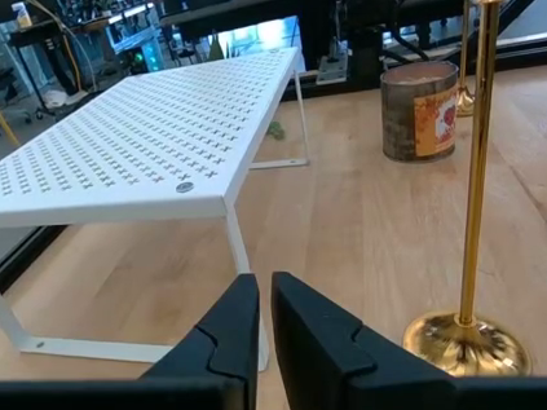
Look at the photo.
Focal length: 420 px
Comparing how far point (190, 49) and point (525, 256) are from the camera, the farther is point (190, 49).
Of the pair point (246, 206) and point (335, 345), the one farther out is point (246, 206).
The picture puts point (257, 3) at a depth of 104cm.
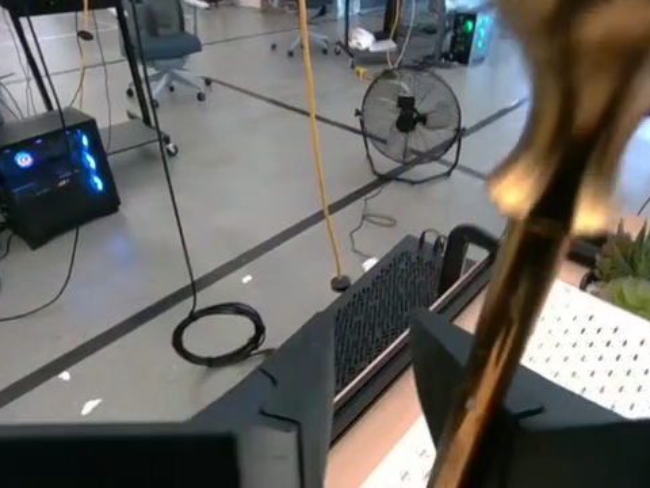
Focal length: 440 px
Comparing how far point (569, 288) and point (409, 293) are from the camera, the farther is point (409, 293).
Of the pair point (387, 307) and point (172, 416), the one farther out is point (172, 416).
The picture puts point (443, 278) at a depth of 65cm.
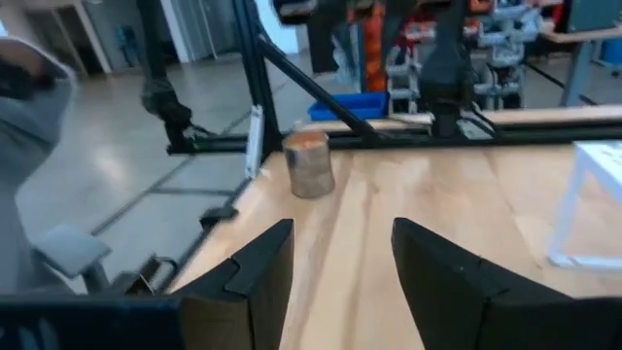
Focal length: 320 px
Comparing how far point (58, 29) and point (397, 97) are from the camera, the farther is point (58, 29).
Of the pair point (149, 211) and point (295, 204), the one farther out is point (149, 211).
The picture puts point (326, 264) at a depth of 39cm.
